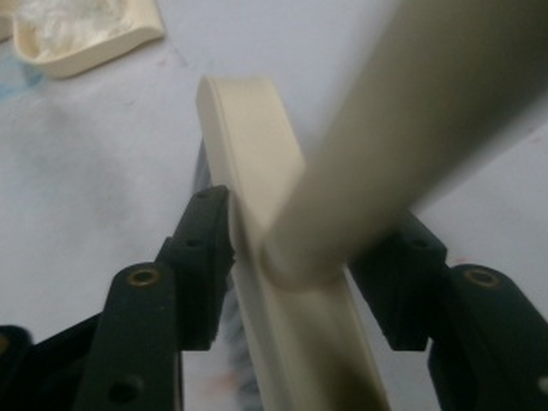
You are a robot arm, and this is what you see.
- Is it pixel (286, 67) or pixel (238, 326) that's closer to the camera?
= pixel (238, 326)
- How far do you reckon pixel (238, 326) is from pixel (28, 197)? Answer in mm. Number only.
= 158
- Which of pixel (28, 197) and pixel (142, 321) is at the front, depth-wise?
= pixel (142, 321)
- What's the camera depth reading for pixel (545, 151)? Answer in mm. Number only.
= 197
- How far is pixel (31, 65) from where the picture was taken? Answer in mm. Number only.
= 276
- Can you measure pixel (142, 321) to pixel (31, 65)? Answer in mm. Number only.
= 301
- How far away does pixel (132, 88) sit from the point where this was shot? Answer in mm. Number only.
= 252
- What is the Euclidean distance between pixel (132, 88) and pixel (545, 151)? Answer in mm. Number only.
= 250
